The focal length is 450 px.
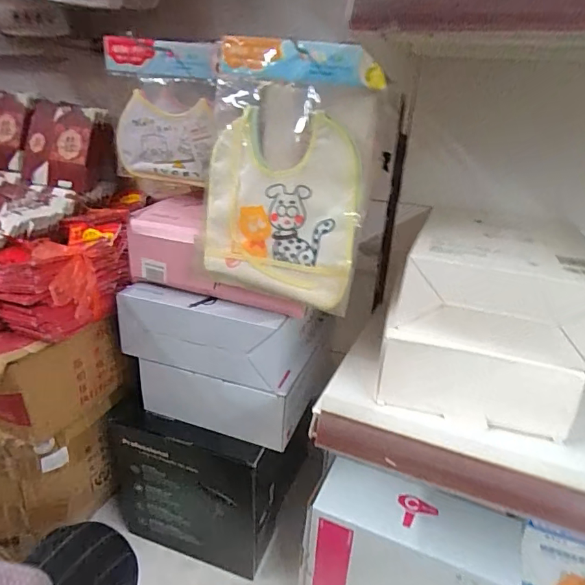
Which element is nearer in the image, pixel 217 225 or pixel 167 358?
pixel 217 225

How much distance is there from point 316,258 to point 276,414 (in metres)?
0.233

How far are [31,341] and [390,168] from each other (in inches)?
22.76

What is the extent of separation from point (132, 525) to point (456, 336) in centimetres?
65.7

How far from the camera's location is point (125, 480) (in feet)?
2.505

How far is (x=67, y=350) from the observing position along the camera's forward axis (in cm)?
63.1

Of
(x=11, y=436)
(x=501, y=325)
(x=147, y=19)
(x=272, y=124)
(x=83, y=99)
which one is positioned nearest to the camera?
(x=501, y=325)

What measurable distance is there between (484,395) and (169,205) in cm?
51.4

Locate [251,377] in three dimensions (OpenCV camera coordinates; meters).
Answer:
(-0.057, 0.117, 0.617)

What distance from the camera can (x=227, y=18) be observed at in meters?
0.875

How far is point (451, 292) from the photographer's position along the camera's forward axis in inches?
18.29

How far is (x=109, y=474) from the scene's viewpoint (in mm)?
794

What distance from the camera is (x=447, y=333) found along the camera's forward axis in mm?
479

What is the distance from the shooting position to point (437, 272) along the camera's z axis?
462 mm

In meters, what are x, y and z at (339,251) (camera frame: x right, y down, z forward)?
(0.055, -0.048, 0.526)

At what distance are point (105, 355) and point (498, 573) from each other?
60.7cm

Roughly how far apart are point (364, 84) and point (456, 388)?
1.145ft

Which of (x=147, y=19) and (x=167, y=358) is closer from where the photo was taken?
(x=167, y=358)

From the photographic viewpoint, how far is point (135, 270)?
65.4 cm

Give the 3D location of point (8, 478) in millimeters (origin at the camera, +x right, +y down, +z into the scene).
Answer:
(-427, 280, 673)

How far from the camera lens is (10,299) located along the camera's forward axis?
60.7 cm

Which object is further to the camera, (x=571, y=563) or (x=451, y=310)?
(x=571, y=563)

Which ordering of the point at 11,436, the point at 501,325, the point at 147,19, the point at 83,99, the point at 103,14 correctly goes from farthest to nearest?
the point at 83,99
the point at 147,19
the point at 103,14
the point at 11,436
the point at 501,325
